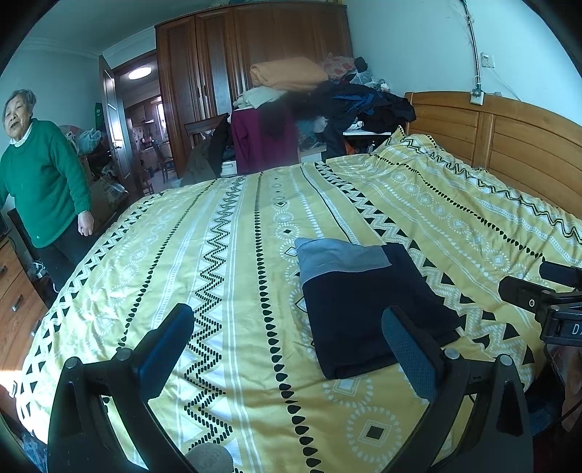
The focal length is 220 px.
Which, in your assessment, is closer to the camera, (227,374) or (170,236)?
(227,374)

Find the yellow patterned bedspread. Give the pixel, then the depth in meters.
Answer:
(232, 255), 0.619 meters

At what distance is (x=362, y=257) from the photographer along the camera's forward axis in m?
0.519

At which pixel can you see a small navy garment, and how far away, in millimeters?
(367, 309), 376 millimeters

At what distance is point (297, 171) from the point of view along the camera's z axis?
129.2 centimetres

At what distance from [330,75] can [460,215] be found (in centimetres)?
173.1

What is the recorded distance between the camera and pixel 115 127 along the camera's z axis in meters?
1.806

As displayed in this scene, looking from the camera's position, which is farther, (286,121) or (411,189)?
(286,121)

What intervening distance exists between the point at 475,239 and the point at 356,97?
1436 mm

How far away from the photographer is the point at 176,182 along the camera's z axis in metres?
1.849

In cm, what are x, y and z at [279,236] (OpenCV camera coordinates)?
(-3.3, -2.1, 68.7)

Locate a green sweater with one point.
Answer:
(40,182)

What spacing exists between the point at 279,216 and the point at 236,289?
1.219 ft

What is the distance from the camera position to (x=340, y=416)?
9.50 inches

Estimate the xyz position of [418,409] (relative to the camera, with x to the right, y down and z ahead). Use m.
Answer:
(0.187, 0.242, 0.217)

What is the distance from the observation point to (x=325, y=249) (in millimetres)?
551

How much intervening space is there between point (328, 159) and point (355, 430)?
58.92 inches

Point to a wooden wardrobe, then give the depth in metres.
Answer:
[225, 72], 1.604 metres

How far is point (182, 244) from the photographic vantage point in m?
0.691

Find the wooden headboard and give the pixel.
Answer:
(509, 146)

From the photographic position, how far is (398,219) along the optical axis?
0.694 m

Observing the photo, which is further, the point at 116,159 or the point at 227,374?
the point at 116,159
